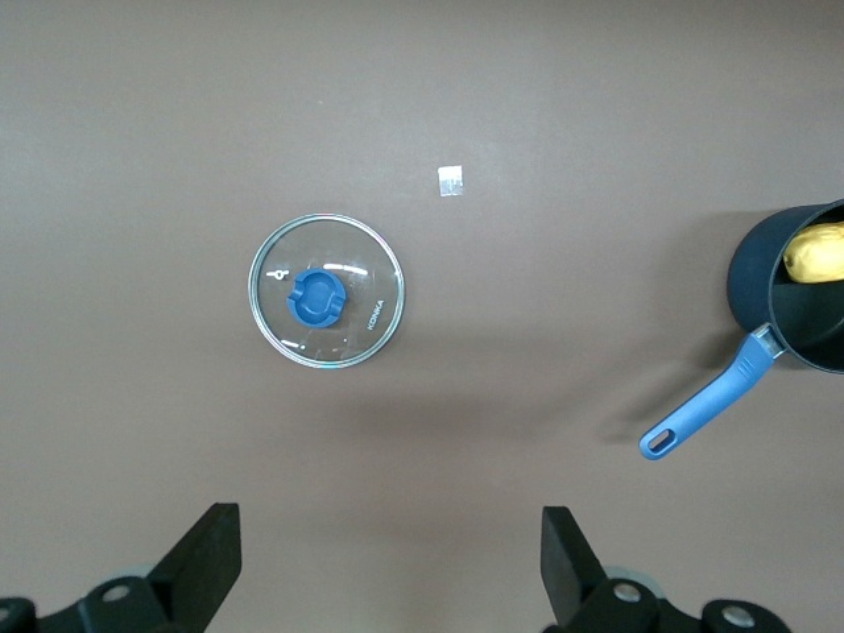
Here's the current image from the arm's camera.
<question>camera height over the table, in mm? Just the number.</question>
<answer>563</answer>
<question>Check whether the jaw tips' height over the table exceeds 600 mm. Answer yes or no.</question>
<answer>no</answer>
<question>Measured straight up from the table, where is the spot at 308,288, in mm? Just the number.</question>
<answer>39</answer>
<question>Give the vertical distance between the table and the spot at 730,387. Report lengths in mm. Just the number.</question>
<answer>94</answer>
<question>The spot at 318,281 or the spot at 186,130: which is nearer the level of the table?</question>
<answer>spot at 186,130</answer>
